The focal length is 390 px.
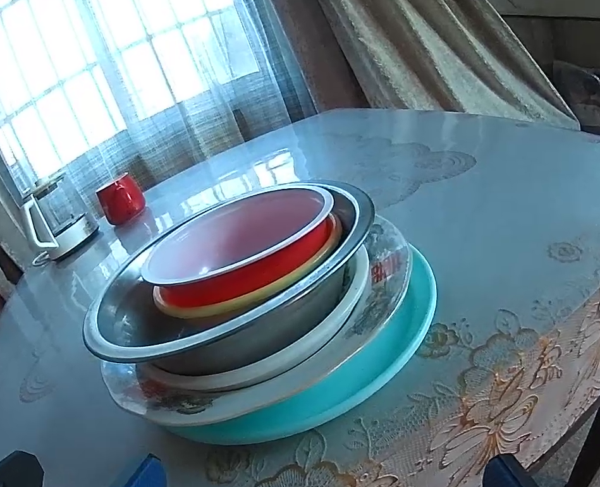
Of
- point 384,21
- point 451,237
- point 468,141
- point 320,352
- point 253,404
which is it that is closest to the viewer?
point 253,404

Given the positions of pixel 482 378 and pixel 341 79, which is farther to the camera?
pixel 341 79

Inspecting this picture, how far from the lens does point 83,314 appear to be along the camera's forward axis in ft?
1.345

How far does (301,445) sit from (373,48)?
3.762 feet

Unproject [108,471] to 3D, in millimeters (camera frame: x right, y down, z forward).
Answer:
(-120, 128, 184)

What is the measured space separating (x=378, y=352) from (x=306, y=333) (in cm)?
3.6

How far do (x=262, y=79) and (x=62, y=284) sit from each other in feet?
3.188

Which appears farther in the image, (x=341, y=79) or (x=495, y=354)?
(x=341, y=79)

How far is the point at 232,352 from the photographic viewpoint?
0.539ft

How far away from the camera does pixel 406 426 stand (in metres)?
0.154

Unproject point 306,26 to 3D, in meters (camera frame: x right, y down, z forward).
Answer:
(0.009, -0.708, 1.114)

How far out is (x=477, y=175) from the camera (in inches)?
14.86

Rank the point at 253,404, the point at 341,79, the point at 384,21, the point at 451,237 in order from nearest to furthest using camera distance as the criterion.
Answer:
the point at 253,404
the point at 451,237
the point at 384,21
the point at 341,79

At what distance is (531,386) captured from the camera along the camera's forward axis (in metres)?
0.182

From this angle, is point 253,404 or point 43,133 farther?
point 43,133

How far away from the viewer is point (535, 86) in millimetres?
1275

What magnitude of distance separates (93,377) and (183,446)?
0.472 feet

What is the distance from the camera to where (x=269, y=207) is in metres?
0.257

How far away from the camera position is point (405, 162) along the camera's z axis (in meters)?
0.471

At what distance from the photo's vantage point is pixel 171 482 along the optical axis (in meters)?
0.165

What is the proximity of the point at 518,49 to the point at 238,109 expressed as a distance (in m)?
1.068

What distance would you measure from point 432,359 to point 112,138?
1.296m

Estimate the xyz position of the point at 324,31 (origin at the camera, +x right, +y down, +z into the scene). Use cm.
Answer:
(6.4, -69.7, 112.7)
